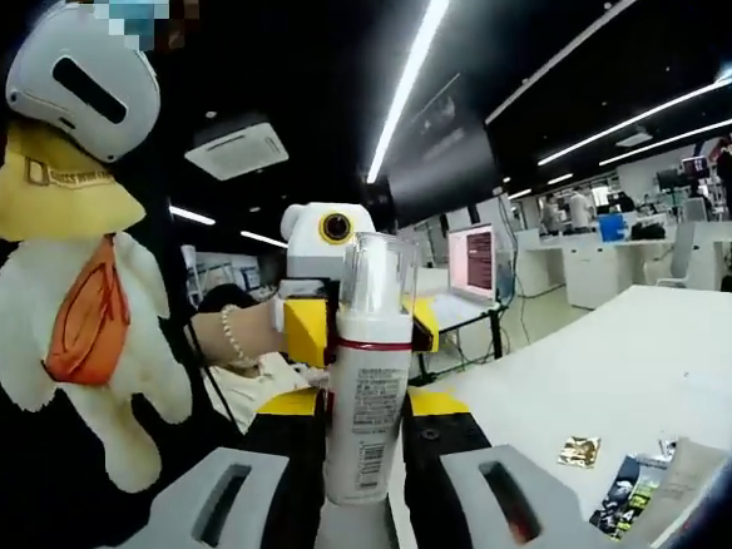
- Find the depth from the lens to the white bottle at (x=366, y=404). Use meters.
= 0.09
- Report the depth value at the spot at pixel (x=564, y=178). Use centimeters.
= 420
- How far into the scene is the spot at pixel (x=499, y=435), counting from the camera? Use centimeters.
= 36
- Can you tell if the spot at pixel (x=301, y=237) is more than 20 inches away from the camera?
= nope
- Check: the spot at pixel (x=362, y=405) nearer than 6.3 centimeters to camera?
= nope
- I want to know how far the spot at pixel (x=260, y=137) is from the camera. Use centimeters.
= 224
